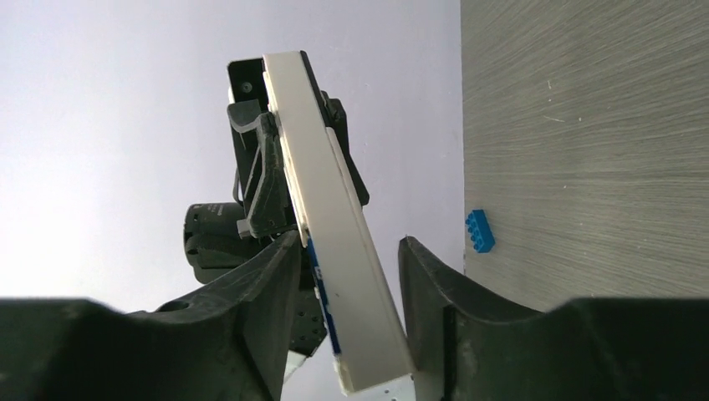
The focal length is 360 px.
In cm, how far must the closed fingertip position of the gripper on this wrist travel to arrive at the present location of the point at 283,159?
5.0

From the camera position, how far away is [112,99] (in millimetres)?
648

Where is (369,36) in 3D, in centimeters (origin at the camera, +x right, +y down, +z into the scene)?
(2.4, -31.8, 69.1)

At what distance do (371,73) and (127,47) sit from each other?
1.462 ft

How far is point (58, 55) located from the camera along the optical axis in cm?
63.1

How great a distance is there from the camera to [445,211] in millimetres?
740

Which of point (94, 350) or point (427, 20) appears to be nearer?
point (94, 350)

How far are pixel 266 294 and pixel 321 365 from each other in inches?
27.92

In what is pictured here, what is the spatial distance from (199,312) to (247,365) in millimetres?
18

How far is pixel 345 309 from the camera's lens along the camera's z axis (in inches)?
4.35

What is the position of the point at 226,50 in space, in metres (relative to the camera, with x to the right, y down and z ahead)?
(-0.240, -0.279, 0.664)

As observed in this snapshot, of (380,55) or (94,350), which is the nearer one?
(94,350)

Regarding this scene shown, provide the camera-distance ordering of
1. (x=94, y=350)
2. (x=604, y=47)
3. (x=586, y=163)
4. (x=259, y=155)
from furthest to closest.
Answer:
(x=586, y=163), (x=604, y=47), (x=259, y=155), (x=94, y=350)

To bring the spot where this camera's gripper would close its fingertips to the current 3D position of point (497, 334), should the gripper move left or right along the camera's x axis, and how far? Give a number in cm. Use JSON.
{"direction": "right", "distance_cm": 2.2}

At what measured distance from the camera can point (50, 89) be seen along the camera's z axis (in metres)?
0.635

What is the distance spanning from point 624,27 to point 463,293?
1.146ft

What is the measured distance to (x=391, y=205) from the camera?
2.385ft

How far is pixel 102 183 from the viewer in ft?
2.164

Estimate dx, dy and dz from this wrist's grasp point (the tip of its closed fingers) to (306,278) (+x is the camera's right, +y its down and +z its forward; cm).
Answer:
(-4.0, 4.9, 16.2)

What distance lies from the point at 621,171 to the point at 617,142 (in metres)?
0.027

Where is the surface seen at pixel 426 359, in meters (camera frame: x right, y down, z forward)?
(0.018, 0.042, 0.095)

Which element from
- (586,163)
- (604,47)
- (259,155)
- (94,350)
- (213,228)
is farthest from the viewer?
(586,163)

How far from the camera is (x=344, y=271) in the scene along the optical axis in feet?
0.383

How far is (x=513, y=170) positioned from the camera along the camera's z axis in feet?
1.627

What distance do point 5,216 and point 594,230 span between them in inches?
36.01

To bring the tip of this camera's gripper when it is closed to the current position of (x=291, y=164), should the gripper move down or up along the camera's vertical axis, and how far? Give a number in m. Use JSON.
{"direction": "up", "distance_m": 0.031}

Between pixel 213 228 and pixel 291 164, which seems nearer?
pixel 291 164
